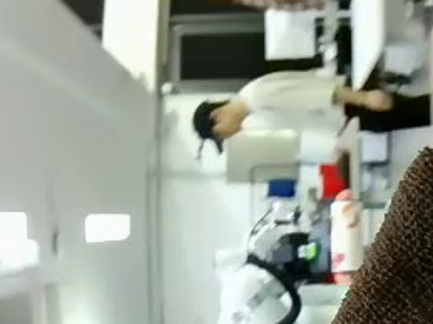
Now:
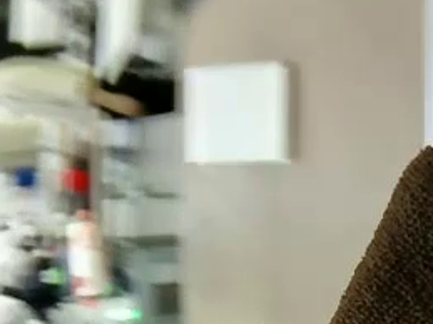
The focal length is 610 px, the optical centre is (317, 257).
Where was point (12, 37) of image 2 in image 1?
[270, 55]
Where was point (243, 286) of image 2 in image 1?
out of view
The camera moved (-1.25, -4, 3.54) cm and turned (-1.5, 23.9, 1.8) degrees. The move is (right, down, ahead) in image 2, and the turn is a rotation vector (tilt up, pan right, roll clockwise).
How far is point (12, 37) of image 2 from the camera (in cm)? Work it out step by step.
In image 1: (270, 55)
Lens distortion: too large to triangulate
Estimated depth: about 437.1 cm
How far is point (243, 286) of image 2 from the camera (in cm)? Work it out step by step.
In image 1: out of view, so can't triangulate
Estimated depth: about 80.0 cm
